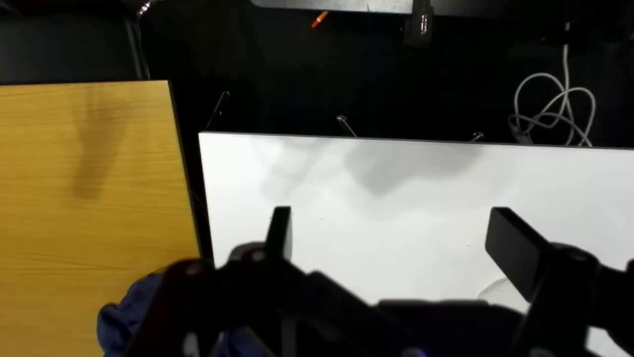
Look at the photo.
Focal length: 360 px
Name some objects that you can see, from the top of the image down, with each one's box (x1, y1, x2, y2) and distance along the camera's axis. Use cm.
- white cable: [509, 44, 596, 146], 120.6 cm
- dark blue cloth: [97, 274, 265, 357], 71.9 cm

